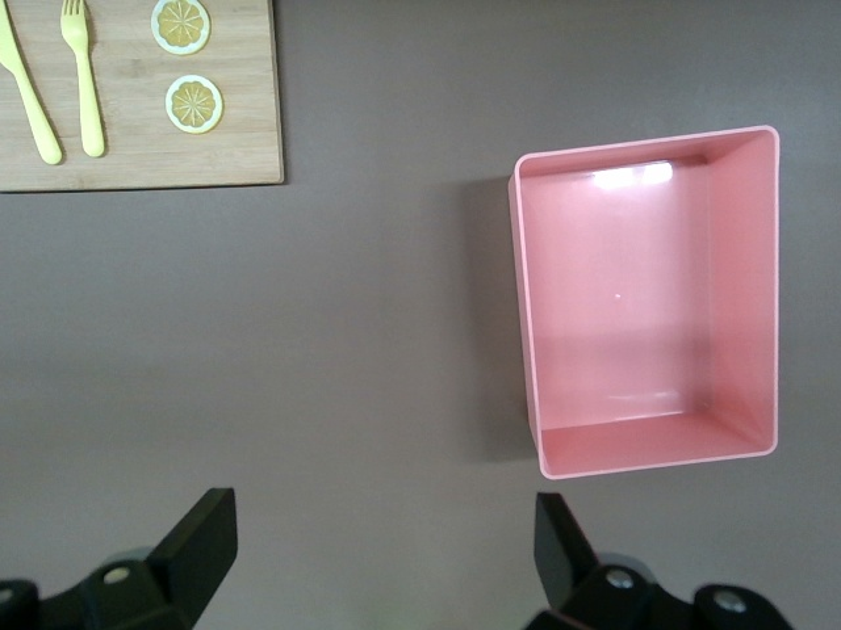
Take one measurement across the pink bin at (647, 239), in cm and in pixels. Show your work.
True span ≈ 24.6 cm
Edge pixels: (521, 314), (776, 292)
Span in the image = sqrt((776 - 521)^2 + (314 - 292)^2) = 256 px
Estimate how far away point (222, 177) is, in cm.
55.2
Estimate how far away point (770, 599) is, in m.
0.639
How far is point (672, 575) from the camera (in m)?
0.636
